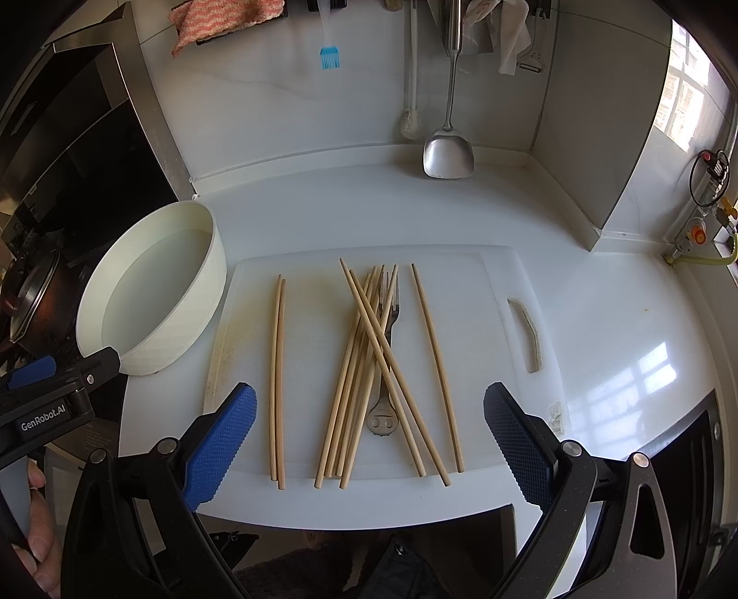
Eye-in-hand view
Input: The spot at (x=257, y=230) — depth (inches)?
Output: About 16.3 in
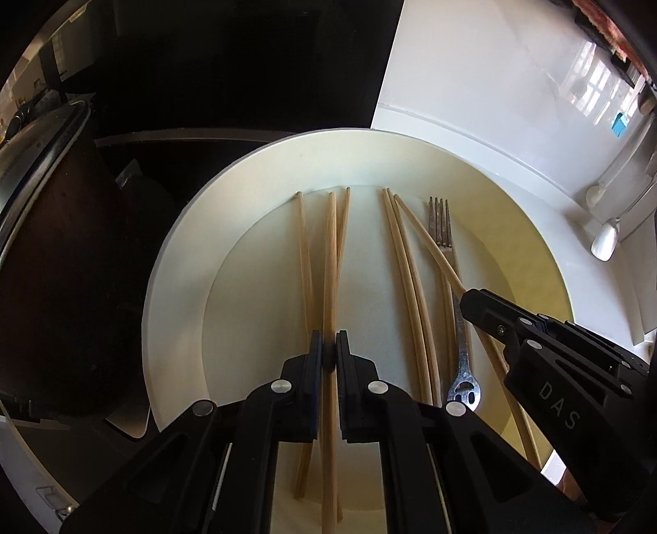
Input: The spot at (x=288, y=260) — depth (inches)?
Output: About 7.0 in
